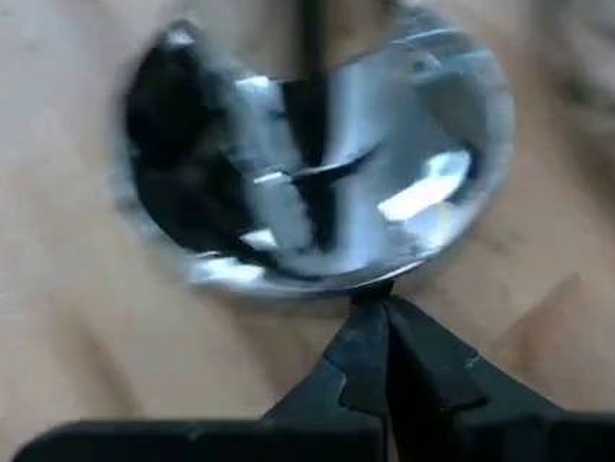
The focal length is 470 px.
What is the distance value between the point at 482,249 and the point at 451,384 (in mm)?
63

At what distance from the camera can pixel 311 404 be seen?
60 millimetres

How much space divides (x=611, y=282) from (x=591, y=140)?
47 mm

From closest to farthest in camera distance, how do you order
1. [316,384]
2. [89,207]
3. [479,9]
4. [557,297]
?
[316,384] < [557,297] < [89,207] < [479,9]

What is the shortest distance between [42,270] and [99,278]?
17mm

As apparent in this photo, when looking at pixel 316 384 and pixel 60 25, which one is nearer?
pixel 316 384

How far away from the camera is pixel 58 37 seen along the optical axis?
19.4cm

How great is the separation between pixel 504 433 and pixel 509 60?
0.145 meters

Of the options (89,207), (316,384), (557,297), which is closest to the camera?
(316,384)

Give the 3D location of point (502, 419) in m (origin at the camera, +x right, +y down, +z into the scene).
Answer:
(0.023, 0.022, 0.055)

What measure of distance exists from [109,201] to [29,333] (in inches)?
1.67

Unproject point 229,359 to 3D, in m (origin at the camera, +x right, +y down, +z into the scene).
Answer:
(-0.018, 0.031, 0.114)

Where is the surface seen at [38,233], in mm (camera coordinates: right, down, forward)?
(-78, 1, 144)

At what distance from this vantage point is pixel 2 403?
11.6 cm

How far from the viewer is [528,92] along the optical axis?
14.8 centimetres

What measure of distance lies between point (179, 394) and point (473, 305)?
0.238 ft

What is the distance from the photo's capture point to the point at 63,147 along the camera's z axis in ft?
0.532

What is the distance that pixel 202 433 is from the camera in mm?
36

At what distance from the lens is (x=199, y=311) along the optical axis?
4.83 inches

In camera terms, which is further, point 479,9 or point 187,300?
point 479,9

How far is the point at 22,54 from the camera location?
0.191 meters

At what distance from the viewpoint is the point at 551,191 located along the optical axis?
0.414ft
